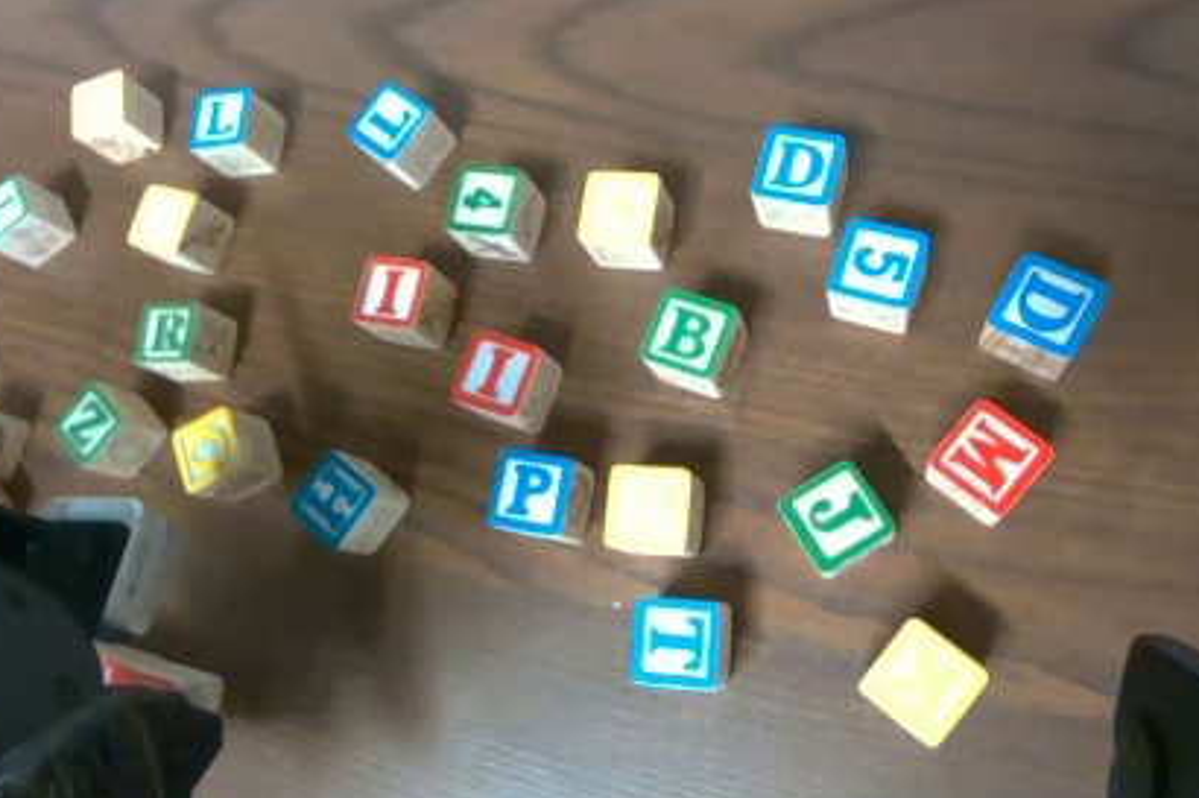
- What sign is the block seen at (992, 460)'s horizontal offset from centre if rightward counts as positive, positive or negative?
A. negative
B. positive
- B
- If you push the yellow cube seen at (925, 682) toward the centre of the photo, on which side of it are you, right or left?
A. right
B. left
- A
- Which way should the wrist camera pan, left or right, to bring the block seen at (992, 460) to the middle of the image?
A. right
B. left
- A
